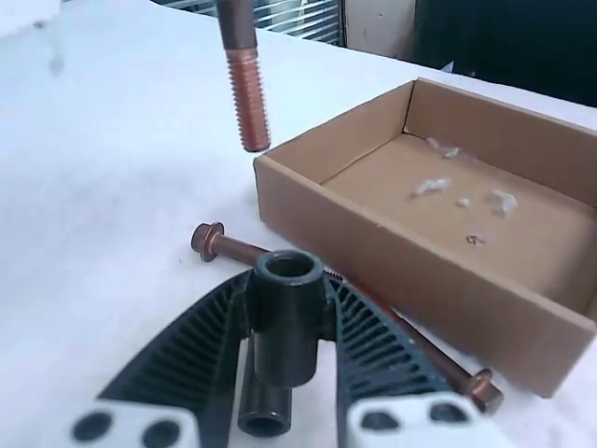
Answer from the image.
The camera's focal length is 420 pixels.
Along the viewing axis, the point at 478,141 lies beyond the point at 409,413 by 20.8 cm.
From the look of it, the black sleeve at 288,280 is 11.1 cm from the camera.
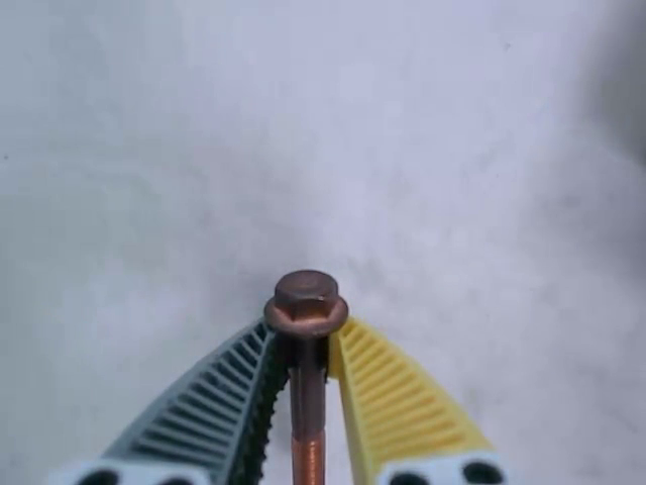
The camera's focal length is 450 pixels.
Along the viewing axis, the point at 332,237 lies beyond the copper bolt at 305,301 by 3.9 cm.
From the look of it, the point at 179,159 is 15.3 cm from the camera.
